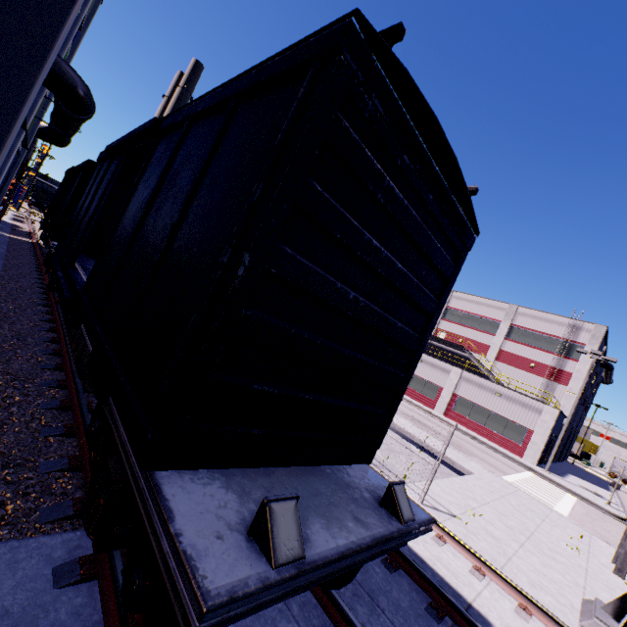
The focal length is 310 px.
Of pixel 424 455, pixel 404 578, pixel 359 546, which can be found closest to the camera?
pixel 359 546

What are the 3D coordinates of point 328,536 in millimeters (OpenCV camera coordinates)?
(112, 1648, 2318)

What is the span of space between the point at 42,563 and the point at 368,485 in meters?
3.06

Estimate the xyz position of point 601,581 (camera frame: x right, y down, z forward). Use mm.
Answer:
(7305, 6807, 7965)

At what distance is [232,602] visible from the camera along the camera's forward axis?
5.03 ft

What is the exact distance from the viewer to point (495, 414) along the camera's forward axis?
93.3ft

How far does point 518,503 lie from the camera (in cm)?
1173

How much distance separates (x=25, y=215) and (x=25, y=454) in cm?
4793

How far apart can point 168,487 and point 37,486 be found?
8.51 ft

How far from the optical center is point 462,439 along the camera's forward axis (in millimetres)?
23141

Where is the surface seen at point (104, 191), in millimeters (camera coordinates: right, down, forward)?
(-4670, -2723, 7000)

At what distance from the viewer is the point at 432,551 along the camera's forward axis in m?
5.74

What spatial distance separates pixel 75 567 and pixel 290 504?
7.32ft

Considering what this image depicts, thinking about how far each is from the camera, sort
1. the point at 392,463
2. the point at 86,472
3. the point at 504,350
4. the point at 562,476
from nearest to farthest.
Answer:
1. the point at 86,472
2. the point at 392,463
3. the point at 562,476
4. the point at 504,350

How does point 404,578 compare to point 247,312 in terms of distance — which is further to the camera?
point 404,578

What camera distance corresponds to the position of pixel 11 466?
3562 mm

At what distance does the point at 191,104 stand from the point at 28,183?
4978 centimetres

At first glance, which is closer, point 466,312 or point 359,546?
point 359,546

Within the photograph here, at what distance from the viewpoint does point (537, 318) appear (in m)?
35.5

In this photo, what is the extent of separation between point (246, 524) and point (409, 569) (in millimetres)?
4118

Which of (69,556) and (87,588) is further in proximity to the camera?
(69,556)

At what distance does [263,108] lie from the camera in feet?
9.16

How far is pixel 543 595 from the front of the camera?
600 cm
